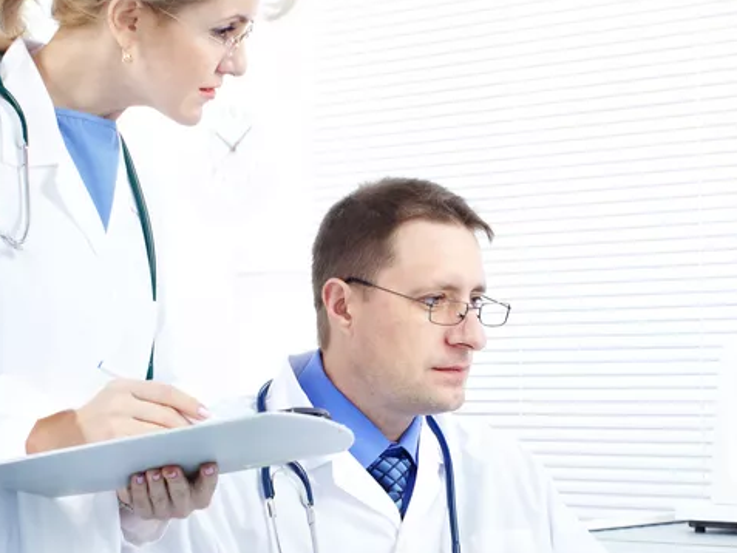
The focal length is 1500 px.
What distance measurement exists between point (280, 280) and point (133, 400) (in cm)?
219

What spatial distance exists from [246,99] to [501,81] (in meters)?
0.63

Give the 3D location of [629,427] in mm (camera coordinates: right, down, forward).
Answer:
(527, 304, 2995)

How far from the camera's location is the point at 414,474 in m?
1.83

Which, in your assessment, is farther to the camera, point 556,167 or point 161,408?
point 556,167

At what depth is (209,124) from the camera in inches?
132

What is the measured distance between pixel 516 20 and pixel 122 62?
1.67 meters

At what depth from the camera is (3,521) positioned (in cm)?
155

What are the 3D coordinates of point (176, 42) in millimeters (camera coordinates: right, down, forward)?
(-208, -254, 1650)

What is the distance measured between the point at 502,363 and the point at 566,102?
57cm

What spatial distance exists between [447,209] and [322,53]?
1.64 m

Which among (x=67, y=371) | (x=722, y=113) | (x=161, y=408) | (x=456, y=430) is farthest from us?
(x=722, y=113)

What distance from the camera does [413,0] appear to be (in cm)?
338

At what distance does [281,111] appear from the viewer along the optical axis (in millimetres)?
3526

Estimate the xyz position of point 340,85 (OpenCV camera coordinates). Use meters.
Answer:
(-0.06, -0.44, 3.49)

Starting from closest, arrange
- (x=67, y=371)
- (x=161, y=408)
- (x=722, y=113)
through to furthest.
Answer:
(x=161, y=408), (x=67, y=371), (x=722, y=113)

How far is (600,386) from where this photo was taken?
3.04m

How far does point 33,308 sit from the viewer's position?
1.59 metres

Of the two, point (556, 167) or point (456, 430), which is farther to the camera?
point (556, 167)

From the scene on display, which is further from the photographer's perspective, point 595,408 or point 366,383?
point 595,408

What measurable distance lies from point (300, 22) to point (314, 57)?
9 centimetres

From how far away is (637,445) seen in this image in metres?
2.98

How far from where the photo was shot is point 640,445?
298 centimetres
